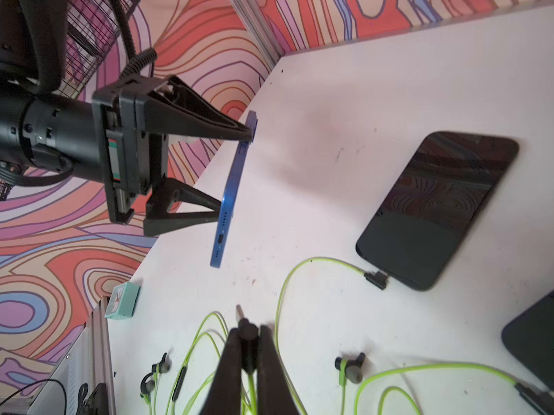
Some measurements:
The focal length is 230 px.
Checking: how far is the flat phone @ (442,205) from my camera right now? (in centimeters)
about 21.6 centimeters
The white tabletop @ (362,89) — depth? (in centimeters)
about 35.4 centimeters
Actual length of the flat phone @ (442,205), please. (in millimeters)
about 153 millimeters
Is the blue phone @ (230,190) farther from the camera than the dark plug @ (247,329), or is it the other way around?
the blue phone
